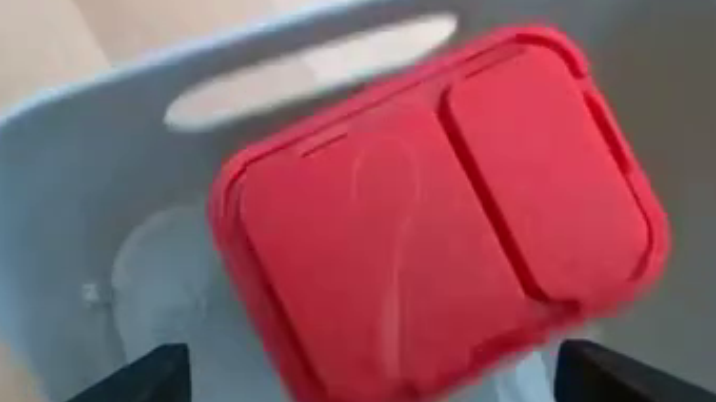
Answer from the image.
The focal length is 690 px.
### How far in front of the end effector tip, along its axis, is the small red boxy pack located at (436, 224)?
5 mm

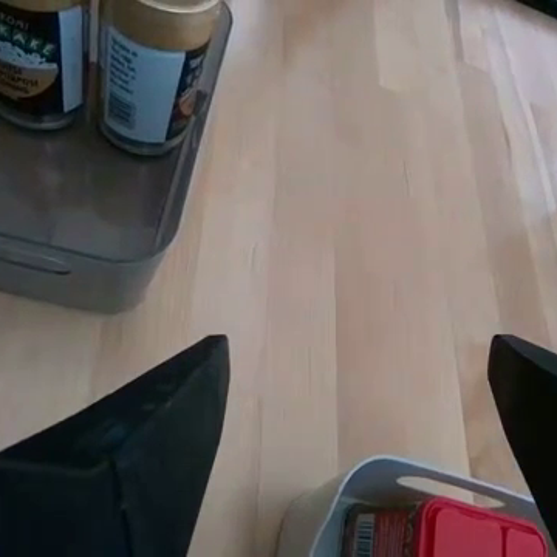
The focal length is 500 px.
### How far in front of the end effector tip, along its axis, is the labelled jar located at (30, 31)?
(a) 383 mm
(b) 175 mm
b

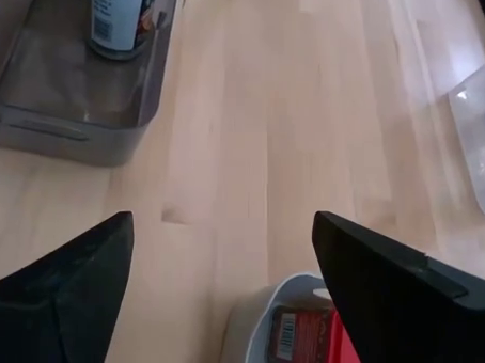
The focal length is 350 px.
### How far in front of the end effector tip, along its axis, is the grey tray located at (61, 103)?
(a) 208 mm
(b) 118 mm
a

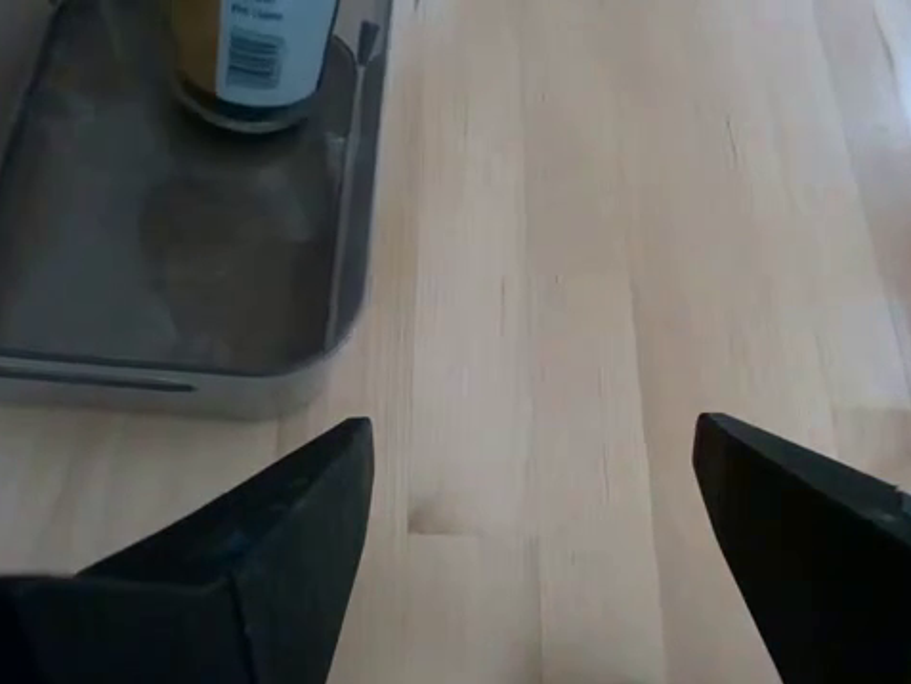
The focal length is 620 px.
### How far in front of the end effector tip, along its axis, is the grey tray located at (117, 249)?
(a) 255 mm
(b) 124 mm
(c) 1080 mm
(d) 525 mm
b

